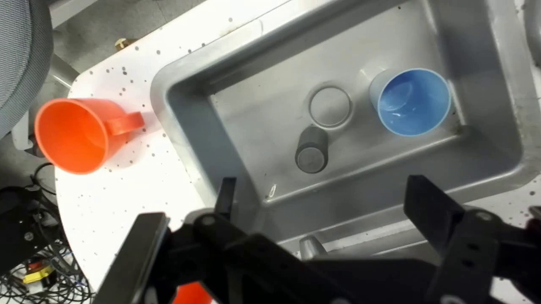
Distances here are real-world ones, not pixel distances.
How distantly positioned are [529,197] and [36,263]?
1329 millimetres

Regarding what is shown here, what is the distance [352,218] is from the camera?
0.243 meters

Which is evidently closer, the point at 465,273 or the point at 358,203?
the point at 465,273

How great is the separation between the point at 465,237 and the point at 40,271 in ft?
4.312

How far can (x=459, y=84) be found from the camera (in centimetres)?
25.7

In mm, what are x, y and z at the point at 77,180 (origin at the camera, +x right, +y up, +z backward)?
(-175, -26, -282)

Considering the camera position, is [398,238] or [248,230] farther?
[248,230]

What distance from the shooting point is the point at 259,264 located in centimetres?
8.5

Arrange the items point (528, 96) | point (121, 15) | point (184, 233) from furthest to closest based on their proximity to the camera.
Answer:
point (121, 15)
point (528, 96)
point (184, 233)

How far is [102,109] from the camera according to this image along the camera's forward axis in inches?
8.94

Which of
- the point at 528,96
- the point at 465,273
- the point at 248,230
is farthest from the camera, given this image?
the point at 248,230

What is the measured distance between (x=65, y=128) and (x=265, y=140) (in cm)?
17.3

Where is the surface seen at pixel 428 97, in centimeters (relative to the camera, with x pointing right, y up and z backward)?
(11.5, 4.0, -22.7)

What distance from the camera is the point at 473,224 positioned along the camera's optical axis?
0.113m

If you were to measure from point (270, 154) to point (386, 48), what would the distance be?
0.148m

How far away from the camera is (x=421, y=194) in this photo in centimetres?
14.6

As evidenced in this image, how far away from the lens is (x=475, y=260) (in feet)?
0.287

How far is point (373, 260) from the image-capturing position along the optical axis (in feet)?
0.316

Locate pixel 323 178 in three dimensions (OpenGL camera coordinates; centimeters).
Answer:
(5.5, -2.7, -32.1)

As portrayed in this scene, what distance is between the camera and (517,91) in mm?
193

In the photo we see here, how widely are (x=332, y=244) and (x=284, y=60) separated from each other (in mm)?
170

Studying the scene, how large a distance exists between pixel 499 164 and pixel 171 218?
0.260 meters

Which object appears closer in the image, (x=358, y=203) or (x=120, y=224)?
(x=358, y=203)
